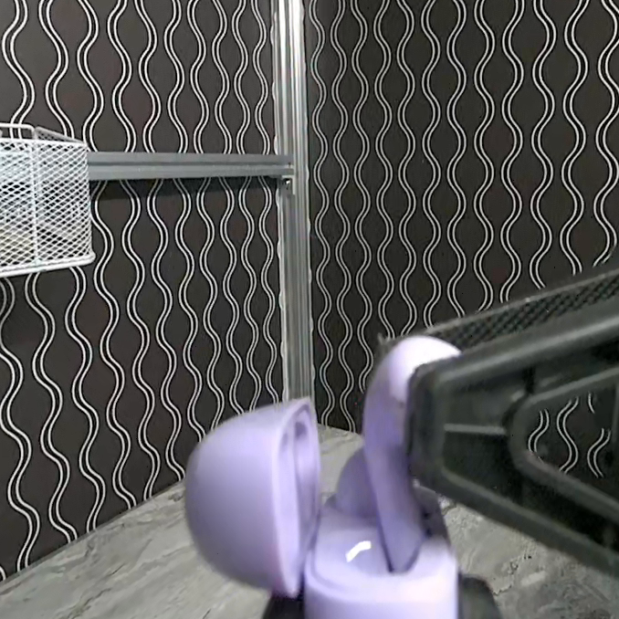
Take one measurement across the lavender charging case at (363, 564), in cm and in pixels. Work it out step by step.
Physical size ≈ 3.3 cm
Edges: (212, 566), (456, 564)
Size in the image = √((456 − 212)² + (566 − 564)²) = 244 px
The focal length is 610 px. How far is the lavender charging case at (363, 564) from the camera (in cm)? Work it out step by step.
Depth = focal length × physical size ÷ size in the image = 610 × 3.3 ÷ 244 = 8.2 cm
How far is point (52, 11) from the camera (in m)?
0.68
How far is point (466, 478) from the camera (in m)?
0.08
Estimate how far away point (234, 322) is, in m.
0.95
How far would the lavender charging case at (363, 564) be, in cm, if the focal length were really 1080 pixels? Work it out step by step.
Depth = focal length × physical size ÷ size in the image = 1080 × 3.3 ÷ 244 = 14.6 cm
